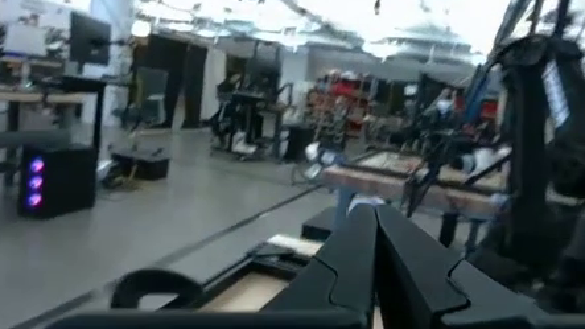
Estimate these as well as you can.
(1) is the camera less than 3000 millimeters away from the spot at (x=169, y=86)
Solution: Nope
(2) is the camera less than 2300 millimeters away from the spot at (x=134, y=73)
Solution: Nope
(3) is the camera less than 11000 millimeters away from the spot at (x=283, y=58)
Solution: Yep
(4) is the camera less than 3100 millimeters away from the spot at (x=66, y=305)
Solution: Yep
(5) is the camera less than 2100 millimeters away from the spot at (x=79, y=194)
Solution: Nope
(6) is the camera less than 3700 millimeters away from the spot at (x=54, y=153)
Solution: Yep
